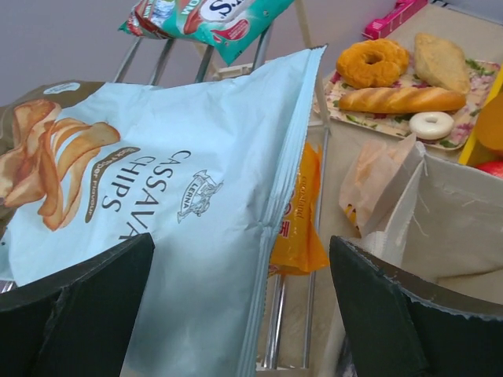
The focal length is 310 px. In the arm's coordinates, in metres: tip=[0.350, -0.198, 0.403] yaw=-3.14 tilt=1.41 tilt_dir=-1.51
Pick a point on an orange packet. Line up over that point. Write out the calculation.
Orange packet: at (299, 254)
Going straight down, the gripper lands at: (239, 241)
Gap right in the image ≈ 0.000 m
Gap up in the image ≈ 0.040 m (as if seen from straight overhead; perspective puts the point's pixel below the landing spot)
Image right, in the arm's axes = (cos(yaw), sin(yaw)) = (cos(-3.14), sin(-3.14)) = (-1.000, -0.002)
Image up, in the arm's axes = (-sin(yaw), cos(yaw)) = (0.002, -1.000)
Move = gap right × image right + gap up × image up = 0.000 × (-1.000, -0.002) + 0.040 × (0.002, -1.000) = (0.000, -0.040) m
Goal = tip + move = (0.350, -0.198) + (0.000, -0.040) = (0.350, -0.238) m
Length of the move = √(0.000² + (-0.040)²) = 0.040 m
Lined up before the move (within 0.02 m)? 0.040 ≥ 0.02, so no
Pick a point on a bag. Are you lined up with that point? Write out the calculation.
Bag: at (191, 165)
Going straight down, the gripper lands at: (239, 241)
Gap right in the image ≈ -0.020 m
Gap up in the image ≈ 0.037 m
Image right, in the arm's axes = (cos(yaw), sin(yaw)) = (cos(-3.14), sin(-3.14)) = (-1.000, -0.002)
Image up, in the arm's axes = (-sin(yaw), cos(yaw)) = (0.002, -1.000)
Move = gap right × image right + gap up × image up = -0.020 × (-1.000, -0.002) + 0.037 × (0.002, -1.000) = (0.020, -0.037) m
Goal = tip + move = (0.350, -0.198) + (0.020, -0.037) = (0.370, -0.235) m
Length of the move = √(0.020² + (-0.037)²) = 0.042 m
Lined up (within 0.02 m)? 0.042 ≥ 0.02, so no
